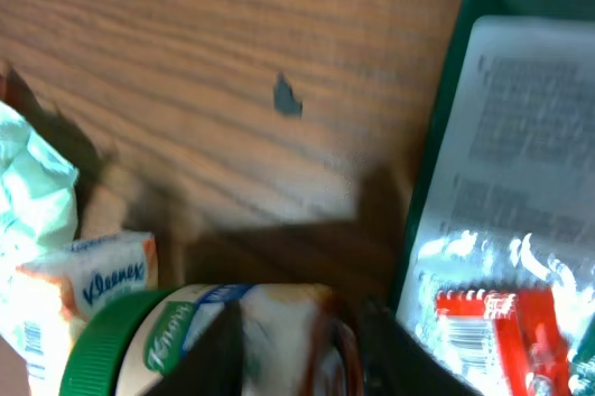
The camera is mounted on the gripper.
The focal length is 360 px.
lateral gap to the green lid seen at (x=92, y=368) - left 5.9 centimeters
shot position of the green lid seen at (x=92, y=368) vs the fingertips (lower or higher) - lower
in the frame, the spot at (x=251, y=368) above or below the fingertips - below
